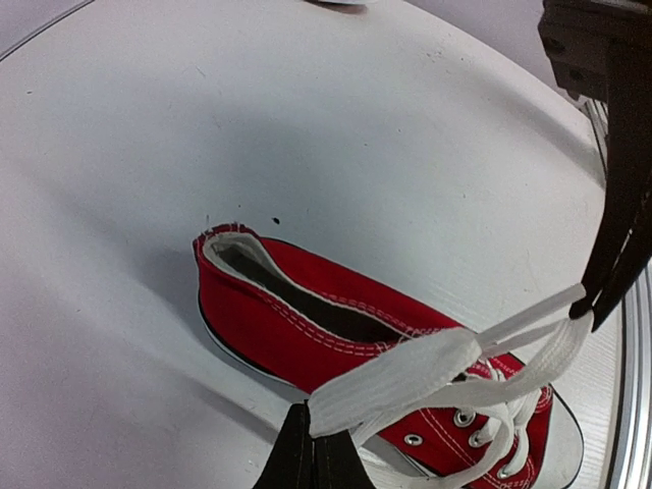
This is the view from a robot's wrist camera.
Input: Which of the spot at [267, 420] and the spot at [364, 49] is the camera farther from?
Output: The spot at [364, 49]
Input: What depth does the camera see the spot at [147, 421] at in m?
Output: Roughly 0.144 m
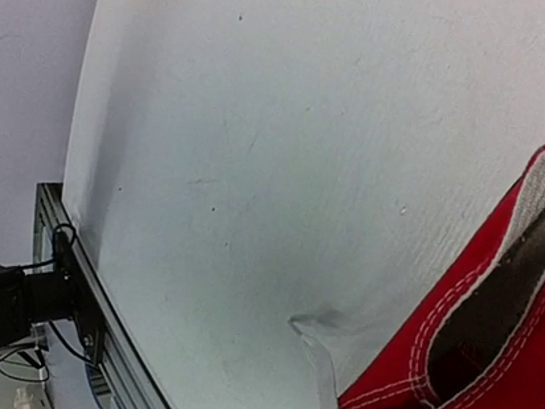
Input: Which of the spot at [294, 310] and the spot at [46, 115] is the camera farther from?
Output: The spot at [46, 115]
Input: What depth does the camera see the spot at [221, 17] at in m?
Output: Roughly 0.302 m
